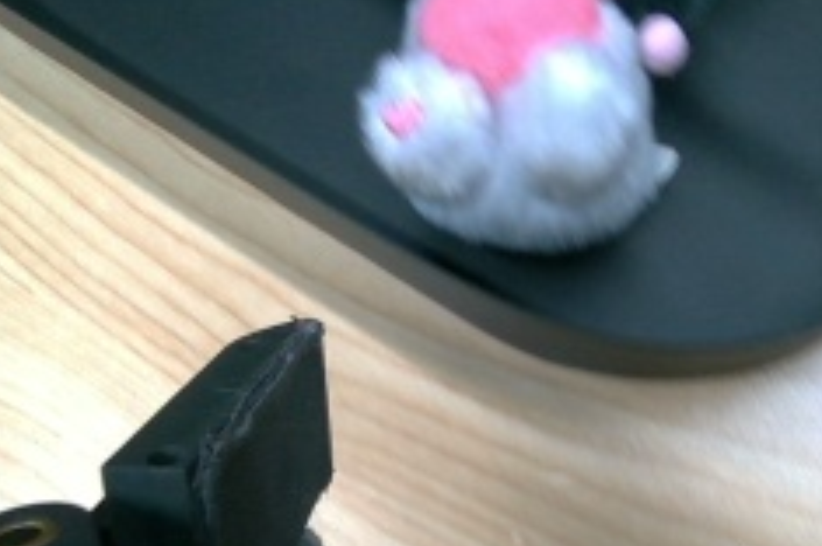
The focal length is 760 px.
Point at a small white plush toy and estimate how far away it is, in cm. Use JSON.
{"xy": [505, 106], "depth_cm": 12.9}
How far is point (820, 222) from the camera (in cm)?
17.3
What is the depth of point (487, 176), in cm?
13.6
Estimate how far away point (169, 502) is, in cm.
6.7
